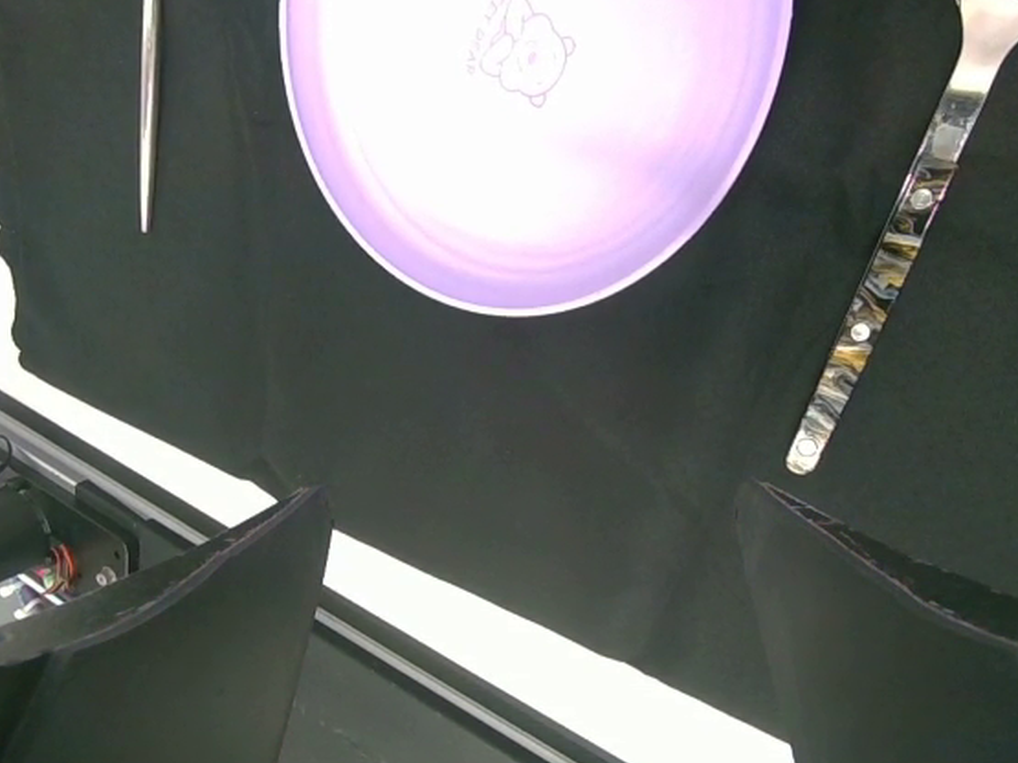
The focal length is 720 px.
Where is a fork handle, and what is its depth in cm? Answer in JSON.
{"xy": [965, 96], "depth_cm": 21.6}
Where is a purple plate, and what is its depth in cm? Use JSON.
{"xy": [525, 134], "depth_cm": 27.9}
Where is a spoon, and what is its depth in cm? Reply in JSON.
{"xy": [1006, 4], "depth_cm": 20.4}
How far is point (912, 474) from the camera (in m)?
0.255
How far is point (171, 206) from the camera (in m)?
0.380
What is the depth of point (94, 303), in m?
0.432
